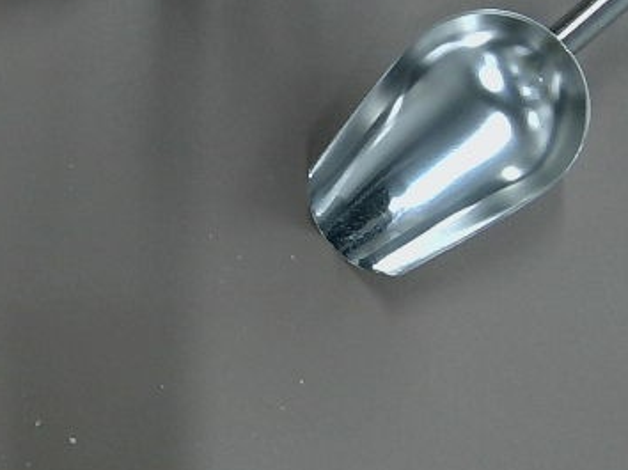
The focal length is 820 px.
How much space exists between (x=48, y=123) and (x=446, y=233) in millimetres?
216

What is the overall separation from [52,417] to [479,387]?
8.50 inches

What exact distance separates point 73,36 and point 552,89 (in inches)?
9.94

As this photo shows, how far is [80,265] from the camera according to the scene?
422 millimetres

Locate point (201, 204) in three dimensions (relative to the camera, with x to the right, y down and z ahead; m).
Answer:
(-0.059, -0.016, 0.428)

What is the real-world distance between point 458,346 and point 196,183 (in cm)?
15.9

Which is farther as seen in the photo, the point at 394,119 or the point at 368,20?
the point at 368,20

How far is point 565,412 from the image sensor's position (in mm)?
430

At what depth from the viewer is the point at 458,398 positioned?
0.428m

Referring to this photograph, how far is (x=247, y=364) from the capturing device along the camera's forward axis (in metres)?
0.422

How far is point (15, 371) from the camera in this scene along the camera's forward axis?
41.5cm

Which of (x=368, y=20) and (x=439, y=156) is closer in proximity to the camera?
(x=439, y=156)

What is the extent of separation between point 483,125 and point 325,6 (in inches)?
4.27

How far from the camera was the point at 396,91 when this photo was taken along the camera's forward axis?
0.409 meters

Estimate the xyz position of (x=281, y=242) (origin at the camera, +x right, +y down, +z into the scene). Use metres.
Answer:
(-0.017, 0.004, 0.429)

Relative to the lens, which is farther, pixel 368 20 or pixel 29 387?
pixel 368 20

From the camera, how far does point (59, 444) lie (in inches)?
16.26

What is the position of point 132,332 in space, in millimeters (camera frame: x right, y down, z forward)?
(-93, 50, 420)

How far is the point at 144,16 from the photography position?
43.6cm

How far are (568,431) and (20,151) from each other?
1.038 ft

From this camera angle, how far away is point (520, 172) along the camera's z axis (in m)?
0.416
